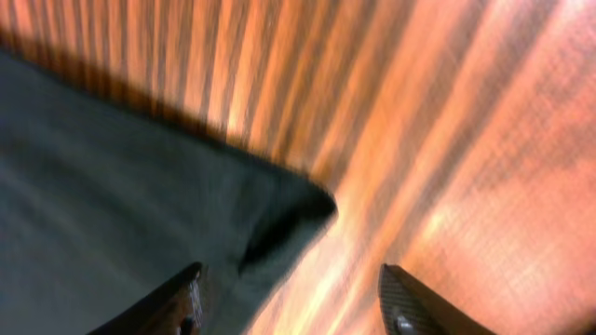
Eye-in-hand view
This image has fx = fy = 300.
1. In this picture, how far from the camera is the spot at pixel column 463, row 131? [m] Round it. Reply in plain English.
The depth of the spot at pixel column 463, row 131 is 0.09 meters.
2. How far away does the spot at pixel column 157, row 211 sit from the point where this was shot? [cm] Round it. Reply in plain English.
Looking through the camera, the spot at pixel column 157, row 211 is about 12 centimeters away.
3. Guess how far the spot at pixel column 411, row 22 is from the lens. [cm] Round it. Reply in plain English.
Measured from the camera, the spot at pixel column 411, row 22 is 8 centimeters away.
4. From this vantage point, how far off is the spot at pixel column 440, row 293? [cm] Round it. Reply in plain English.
Relative to the camera, the spot at pixel column 440, row 293 sits at a depth of 12 centimeters.
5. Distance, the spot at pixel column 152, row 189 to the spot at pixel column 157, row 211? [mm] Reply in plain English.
As the crow flies, the spot at pixel column 152, row 189 to the spot at pixel column 157, row 211 is 10 millimeters.
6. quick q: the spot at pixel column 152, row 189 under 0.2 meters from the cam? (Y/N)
Y
